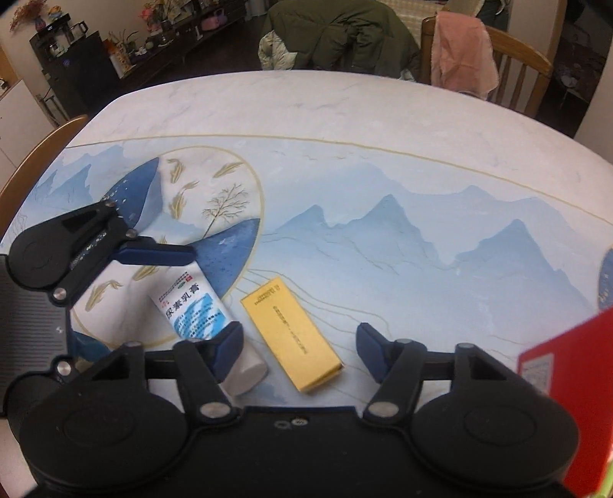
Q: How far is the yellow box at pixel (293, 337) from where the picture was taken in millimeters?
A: 163
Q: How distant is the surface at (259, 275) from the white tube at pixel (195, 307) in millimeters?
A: 57
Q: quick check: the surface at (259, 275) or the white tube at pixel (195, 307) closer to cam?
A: white tube at pixel (195, 307)
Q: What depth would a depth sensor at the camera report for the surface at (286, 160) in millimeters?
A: 279
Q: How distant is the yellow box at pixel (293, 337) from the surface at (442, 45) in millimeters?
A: 911
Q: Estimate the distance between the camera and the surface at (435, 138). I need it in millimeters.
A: 275
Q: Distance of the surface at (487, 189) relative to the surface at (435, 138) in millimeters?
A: 84
